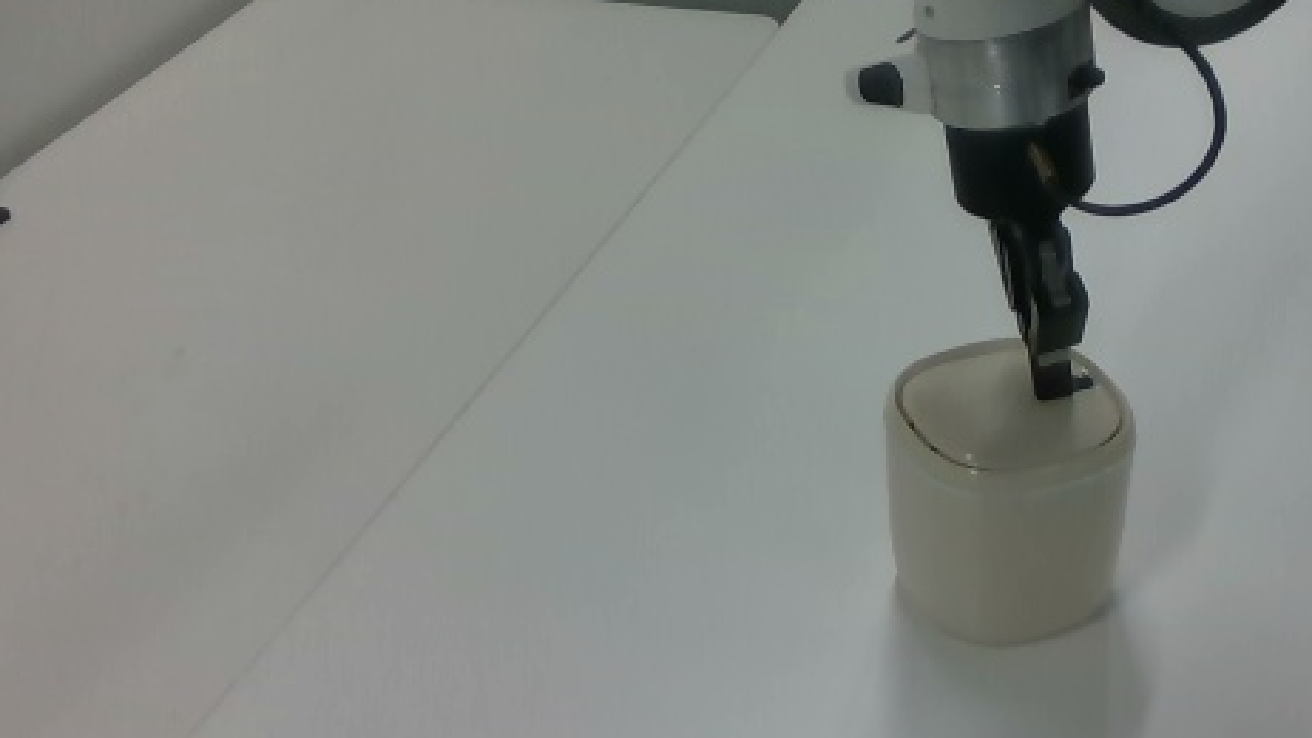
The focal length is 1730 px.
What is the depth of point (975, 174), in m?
0.889
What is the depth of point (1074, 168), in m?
0.884
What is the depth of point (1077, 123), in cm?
87.6
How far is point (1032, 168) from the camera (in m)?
0.875
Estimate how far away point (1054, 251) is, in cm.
89.8
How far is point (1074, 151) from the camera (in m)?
0.880
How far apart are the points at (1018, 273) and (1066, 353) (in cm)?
6.7
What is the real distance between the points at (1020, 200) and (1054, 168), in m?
0.023
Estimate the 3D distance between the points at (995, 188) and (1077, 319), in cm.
8.2
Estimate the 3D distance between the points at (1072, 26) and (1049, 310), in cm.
14.4
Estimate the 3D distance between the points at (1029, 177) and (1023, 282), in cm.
7.2
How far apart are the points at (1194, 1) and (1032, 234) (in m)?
0.187
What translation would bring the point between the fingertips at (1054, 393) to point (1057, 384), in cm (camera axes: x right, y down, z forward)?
-0.1, -0.5, -1.6
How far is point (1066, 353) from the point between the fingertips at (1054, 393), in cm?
3.0
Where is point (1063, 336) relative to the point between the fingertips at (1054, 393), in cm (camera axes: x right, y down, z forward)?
-0.5, -3.0, -5.2
